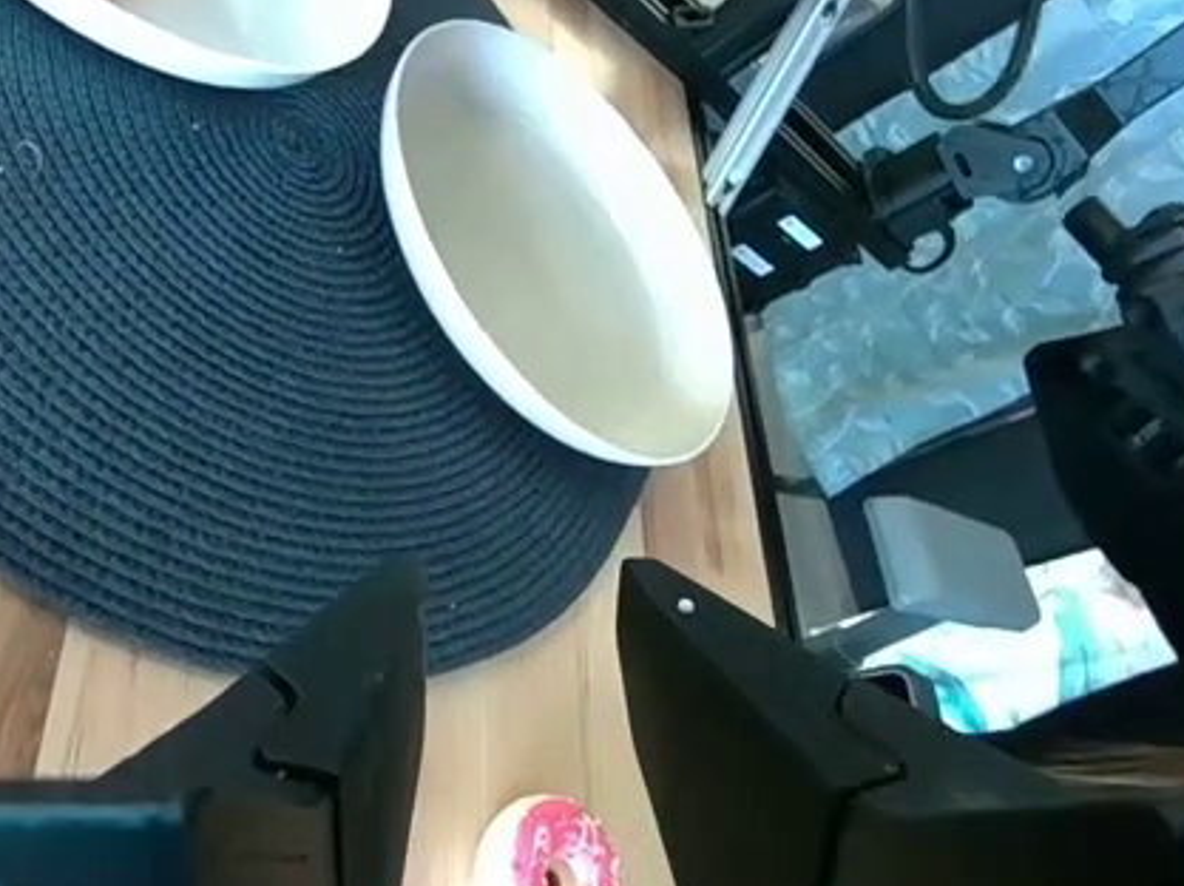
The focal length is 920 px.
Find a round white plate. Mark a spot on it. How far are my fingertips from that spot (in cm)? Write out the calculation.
Where the fingertips would meet: pixel (543, 605), depth ≈ 11.0 cm
Round white plate: pixel (549, 234), depth ≈ 40.9 cm
Forward = object depth - fingertip depth = 40.9 - 11.0 = 29.9 cm
Right of the fingertips ≈ 3.1 cm
Down from the fingertips ≈ -11.2 cm
Straight-line distance = √(forward² + right² + down²) = √(29.9² + 3.1² + (-11.2)²) = 32.1 cm
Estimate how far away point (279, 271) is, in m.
0.298
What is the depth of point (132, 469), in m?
0.236
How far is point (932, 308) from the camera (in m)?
2.291
